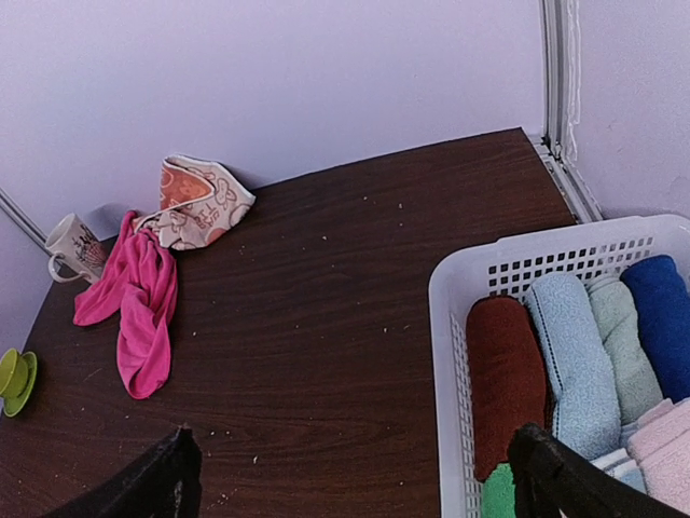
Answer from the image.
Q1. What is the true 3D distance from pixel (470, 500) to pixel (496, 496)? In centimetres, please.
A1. 1.9 centimetres.

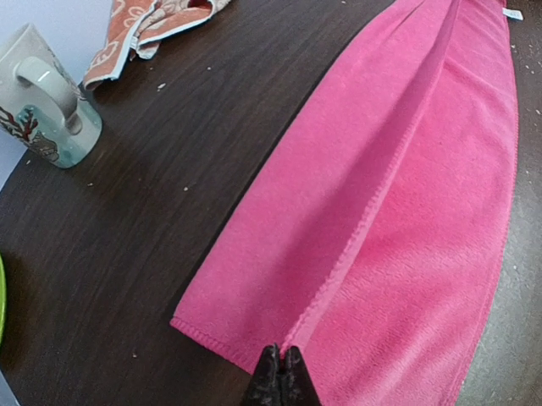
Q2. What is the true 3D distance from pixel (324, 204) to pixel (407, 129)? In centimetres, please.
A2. 9.2 centimetres.

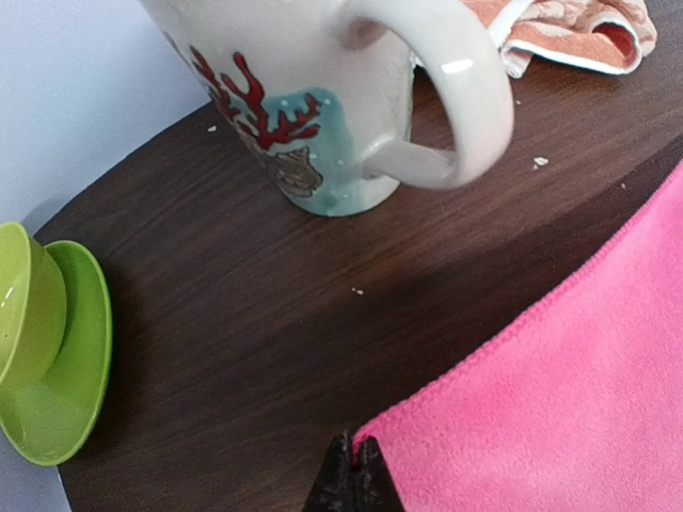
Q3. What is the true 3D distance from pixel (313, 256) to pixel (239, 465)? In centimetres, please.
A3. 11.1 centimetres.

